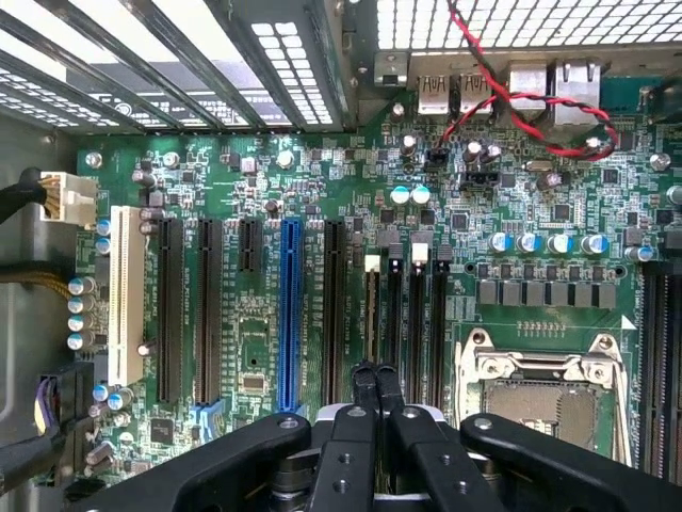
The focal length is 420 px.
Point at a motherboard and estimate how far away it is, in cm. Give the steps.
Location: (249, 266)
Edge pixels: (76, 295), (641, 274)
Size in pixels = sqrt((641 - 76)^2 + (295 - 274)^2) = 565 px
Physical size: about 27.1 cm
Distance from the camera = focal length * physical size / size in pixels = 420 * 27.1 / 565 = 20.1 cm
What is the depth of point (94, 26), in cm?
11.2
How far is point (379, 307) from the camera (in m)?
0.199
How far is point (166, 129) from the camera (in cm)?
20.9
